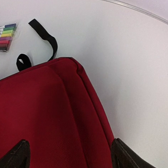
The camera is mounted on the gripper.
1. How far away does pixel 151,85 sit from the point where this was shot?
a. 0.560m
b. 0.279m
b
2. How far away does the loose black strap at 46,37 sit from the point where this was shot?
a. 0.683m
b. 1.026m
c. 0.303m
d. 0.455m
c
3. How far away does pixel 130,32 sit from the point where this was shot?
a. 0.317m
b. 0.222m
a
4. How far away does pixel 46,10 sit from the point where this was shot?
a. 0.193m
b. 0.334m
b
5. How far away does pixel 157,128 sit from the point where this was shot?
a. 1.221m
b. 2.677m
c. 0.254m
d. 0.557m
c
